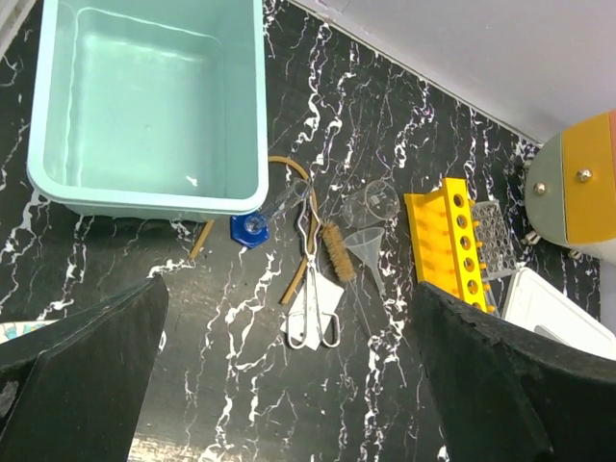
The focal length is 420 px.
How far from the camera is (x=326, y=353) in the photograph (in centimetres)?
56.9

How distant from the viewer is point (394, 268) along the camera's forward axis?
65.4 cm

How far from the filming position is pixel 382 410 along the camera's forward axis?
0.588m

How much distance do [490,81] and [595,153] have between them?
0.225 metres

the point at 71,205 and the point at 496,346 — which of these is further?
the point at 71,205

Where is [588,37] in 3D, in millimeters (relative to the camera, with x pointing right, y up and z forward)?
(447, 309, 675)

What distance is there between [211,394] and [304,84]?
47.2cm

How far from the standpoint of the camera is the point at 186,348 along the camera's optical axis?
489 mm

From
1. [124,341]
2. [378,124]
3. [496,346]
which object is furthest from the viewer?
[378,124]

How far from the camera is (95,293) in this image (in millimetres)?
460

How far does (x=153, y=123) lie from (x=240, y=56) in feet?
0.464

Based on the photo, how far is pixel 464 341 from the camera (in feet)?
0.339

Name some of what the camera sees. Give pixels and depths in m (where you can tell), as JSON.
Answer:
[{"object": "clear funnel", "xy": [366, 245]}, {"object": "bristle brush", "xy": [338, 252], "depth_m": 0.592}, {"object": "amber rubber tube", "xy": [312, 200], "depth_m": 0.610}, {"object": "clear beaker", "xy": [371, 201]}]

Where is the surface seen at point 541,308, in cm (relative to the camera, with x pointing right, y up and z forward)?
(42.2, -14.0, 76.1)

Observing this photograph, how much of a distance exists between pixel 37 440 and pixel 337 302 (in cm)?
53.2

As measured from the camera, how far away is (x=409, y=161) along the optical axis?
72.1cm

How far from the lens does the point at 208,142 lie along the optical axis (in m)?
0.555
